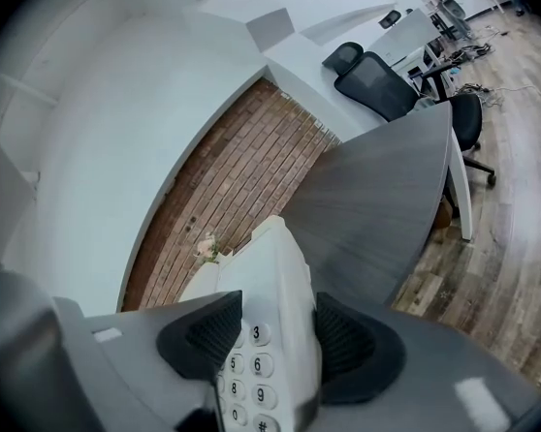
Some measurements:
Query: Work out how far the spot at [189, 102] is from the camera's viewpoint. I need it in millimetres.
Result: Looks like 663 millimetres.
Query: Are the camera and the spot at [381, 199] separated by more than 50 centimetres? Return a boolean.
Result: false
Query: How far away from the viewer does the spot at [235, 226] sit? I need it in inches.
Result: Estimated at 36.6 inches.
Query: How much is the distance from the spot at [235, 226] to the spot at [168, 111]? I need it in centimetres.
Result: 80.3 centimetres
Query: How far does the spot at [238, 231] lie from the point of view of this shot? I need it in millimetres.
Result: The camera is 936 millimetres from the spot at [238, 231].
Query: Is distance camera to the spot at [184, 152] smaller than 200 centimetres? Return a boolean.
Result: true
